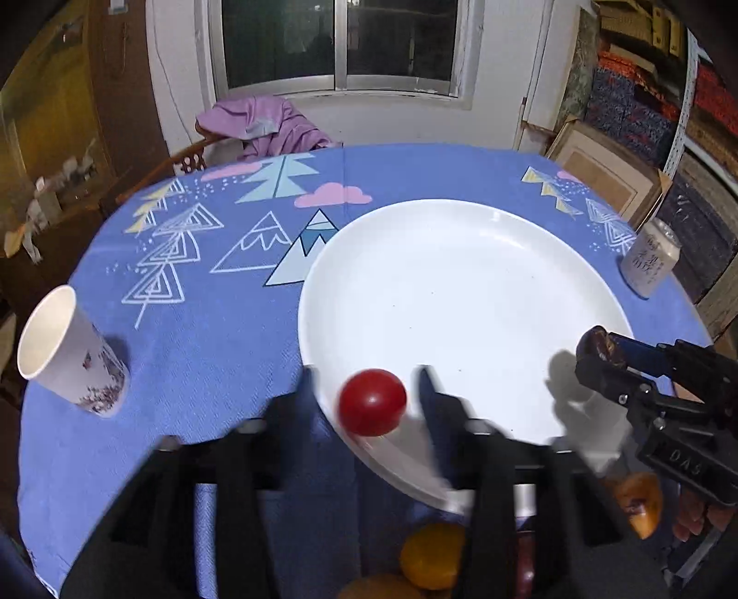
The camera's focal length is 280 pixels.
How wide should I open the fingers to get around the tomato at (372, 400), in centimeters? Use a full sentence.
The estimated width of the tomato at (372, 400) is 2.7 centimeters.
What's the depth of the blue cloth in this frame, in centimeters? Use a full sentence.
The blue cloth has a depth from the camera of 21.5 centimeters.
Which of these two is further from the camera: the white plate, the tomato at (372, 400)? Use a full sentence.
Between the white plate and the tomato at (372, 400), the one lying at greater depth is the white plate.
